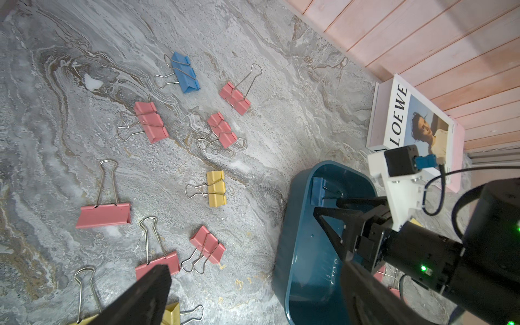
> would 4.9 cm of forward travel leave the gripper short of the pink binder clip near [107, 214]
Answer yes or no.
yes
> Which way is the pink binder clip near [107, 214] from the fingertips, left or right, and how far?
7 in left
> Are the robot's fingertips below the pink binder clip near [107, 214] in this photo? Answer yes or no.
yes
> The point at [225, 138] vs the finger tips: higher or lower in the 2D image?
higher
